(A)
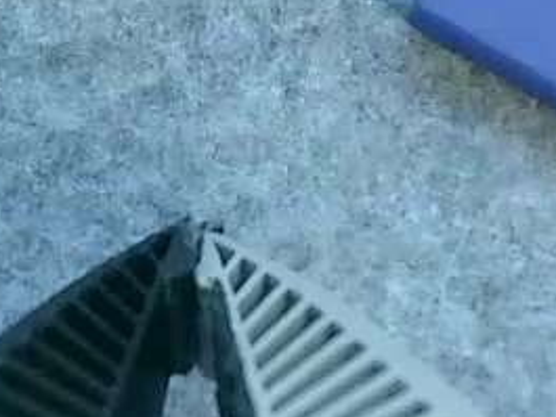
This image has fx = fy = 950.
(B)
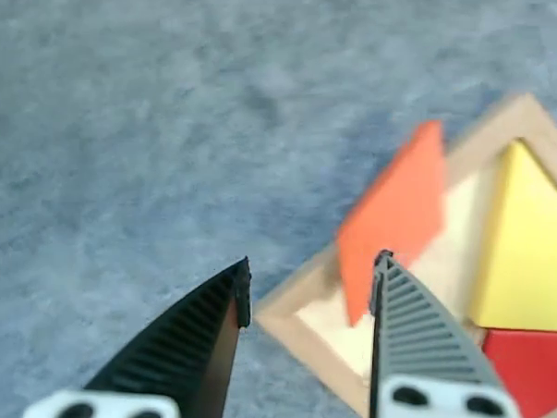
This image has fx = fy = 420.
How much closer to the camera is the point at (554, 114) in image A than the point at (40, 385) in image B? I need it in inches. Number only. 1.9
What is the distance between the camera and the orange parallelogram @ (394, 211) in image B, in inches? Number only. 5.5
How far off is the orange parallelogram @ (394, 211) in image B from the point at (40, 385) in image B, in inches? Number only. 6.5
